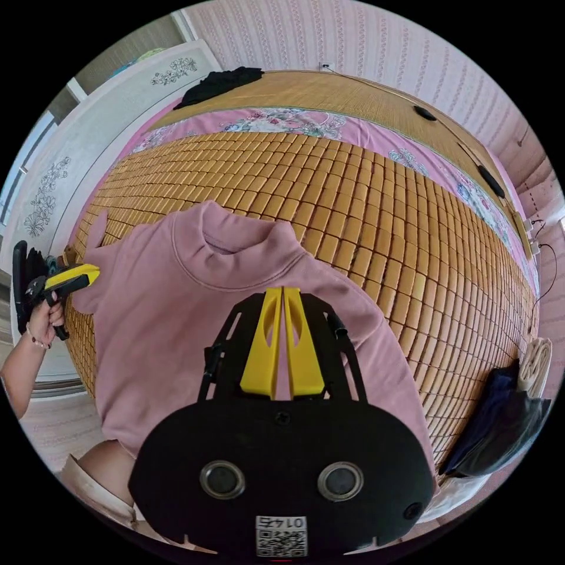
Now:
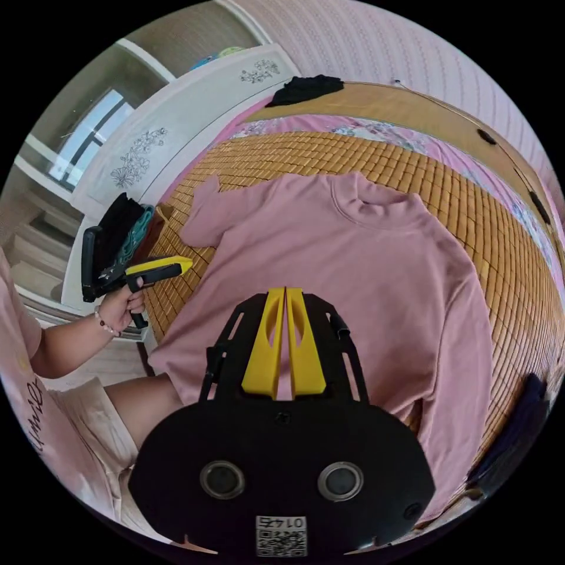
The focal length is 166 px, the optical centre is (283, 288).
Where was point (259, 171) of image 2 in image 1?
[139, 199]
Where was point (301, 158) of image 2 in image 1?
[180, 173]
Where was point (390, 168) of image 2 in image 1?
[284, 166]
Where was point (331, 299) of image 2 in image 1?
hidden
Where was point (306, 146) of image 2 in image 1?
[190, 155]
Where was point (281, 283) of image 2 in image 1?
[159, 353]
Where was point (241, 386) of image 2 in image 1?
on the gripper
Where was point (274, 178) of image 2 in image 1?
[149, 208]
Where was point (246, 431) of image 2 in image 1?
on the gripper
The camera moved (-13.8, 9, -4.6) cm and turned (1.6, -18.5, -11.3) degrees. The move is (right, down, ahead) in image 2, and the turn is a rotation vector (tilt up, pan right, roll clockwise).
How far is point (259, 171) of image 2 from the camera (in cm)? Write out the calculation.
Match in image 1: (139, 199)
Lens distortion: too large to triangulate
Depth ≈ 45.3 cm
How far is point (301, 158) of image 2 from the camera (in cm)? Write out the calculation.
Match in image 1: (180, 173)
Lens distortion: too large to triangulate
Depth ≈ 41.1 cm
